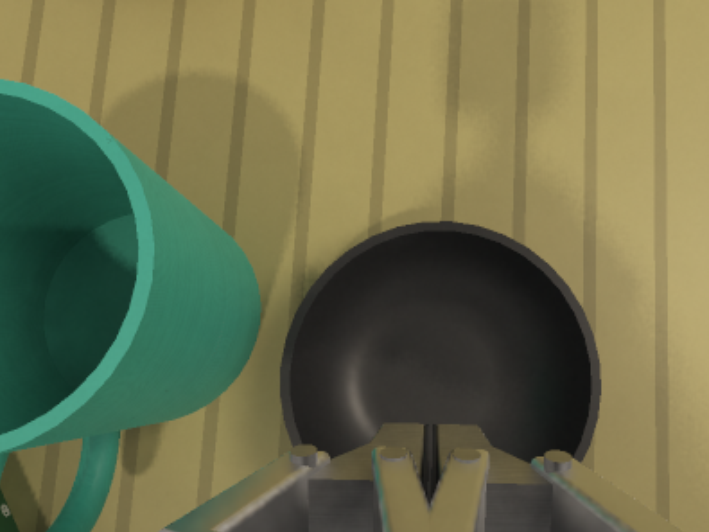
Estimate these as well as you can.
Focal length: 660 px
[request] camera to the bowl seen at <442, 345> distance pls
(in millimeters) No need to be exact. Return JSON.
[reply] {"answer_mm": 221}
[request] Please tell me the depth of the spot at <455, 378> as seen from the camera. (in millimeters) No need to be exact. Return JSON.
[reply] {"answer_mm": 219}
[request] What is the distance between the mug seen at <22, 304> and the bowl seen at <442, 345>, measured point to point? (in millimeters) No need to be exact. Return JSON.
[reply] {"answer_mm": 135}
